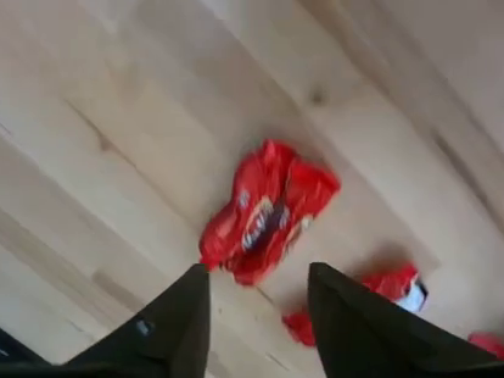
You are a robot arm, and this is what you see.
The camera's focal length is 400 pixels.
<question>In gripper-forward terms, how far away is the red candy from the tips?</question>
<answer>about 10.4 cm</answer>
